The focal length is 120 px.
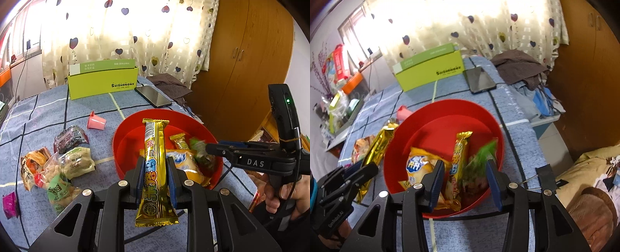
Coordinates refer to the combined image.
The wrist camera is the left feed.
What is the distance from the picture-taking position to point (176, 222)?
7.7 centimetres

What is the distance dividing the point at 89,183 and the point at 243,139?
1005mm

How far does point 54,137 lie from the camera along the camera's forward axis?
222mm

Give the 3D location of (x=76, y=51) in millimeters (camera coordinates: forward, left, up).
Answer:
(429, 414, 421)

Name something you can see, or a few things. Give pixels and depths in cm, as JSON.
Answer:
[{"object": "gold bar", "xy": [154, 166], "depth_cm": 10.5}, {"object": "red bowl", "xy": [124, 135], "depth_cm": 25.7}]

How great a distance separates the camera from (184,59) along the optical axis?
799 millimetres

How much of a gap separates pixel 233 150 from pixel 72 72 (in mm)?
457

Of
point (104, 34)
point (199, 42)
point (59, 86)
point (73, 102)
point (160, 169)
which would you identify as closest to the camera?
point (160, 169)

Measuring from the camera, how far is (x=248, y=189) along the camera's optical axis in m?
0.206

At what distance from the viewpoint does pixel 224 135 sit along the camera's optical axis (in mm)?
902

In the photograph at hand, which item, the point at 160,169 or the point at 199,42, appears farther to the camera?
the point at 199,42

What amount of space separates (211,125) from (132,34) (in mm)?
958

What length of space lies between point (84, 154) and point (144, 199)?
16.8 cm

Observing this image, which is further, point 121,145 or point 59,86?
point 59,86

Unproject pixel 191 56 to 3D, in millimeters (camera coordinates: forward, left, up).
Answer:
(772, -292, 579)

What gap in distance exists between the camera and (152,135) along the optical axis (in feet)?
0.434

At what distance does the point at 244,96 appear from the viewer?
666mm

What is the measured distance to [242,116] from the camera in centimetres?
72.3
